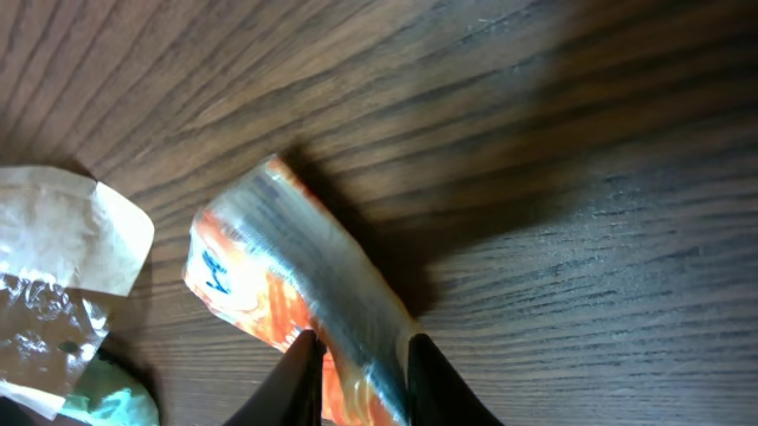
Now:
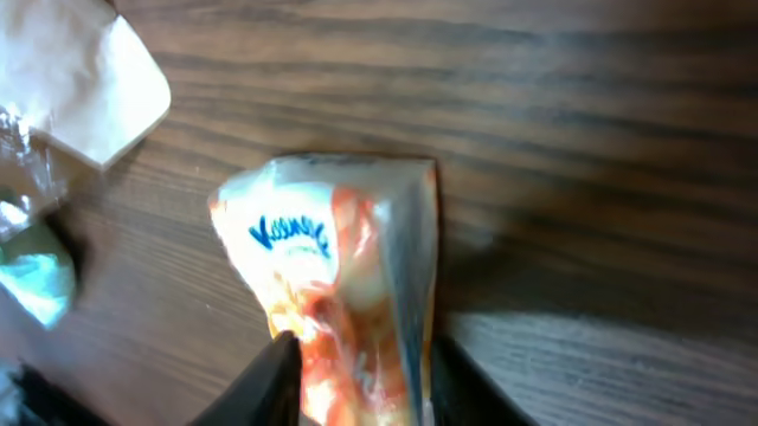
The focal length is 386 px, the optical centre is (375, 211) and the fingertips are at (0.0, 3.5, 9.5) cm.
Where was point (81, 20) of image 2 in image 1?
[73, 196]
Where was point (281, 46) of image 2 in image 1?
[198, 153]
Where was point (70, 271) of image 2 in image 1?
[148, 399]
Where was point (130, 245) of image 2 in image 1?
[180, 355]
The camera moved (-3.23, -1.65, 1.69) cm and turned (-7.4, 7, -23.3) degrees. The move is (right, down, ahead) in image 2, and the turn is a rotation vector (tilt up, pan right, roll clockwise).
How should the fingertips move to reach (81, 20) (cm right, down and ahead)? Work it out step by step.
Match in image 1: (73, 196)
Lens distortion: small
Corrected for the turn = (73, 196) rotated by (7.4, -7, 23.3) degrees = (24, -5)
Parallax in x = 24 − 81 = -57 px
Pixels from centre = 24 − 375 = -351 px
Depth = (focal length × move right − pixels from centre × move ahead) / parallax = (386 × (-3.23) − (-351) × 1.69) / (-57) = (-1246.78 − (-593.19)) / (-57) = -653.59 / (-57) = 11.5 cm
Right of the camera ≈ -8.9 cm
Down from the camera ≈ -5.8 cm
From the fingertips = (right, down, depth) − fingertips = (-8.9, -5.8, 11.5) − (0.0, 3.5, 9.5) = (-8.9, -9.3, 2.0) cm
Between the fingers? no
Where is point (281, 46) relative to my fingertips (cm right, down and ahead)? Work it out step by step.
Match in image 1: (198, 153)
Lens distortion: small
Corrected for the turn = (198, 153) rotated by (7.4, -7, 23.3) degrees = (183, 13)
Parallax in x = 183 − 281 = -98 px
Pixels from centre = 183 − 375 = -192 px
Depth = (focal length × move right − pixels from centre × move ahead) / parallax = (386 × (-3.23) − (-192) × 1.69) / (-98) = (-1246.78 − (-324.48)) / (-98) = -922.3 / (-98) = 9.4 cm
Right of the camera = (x − centre x) × depth / focal length = (281 − 375) × 9.4 / 386 = -2.3 cm
Down from the camera = (y − centre y) × depth / focal length = (46 − 211) × 9.4 / 386 = -4.0 cm
From the fingertips = (right, down, depth) − fingertips = (-2.3, -4.0, 9.4) − (0.0, 3.5, 9.5) = (-2.3, -7.5, -0.1) cm
Between the fingers? no
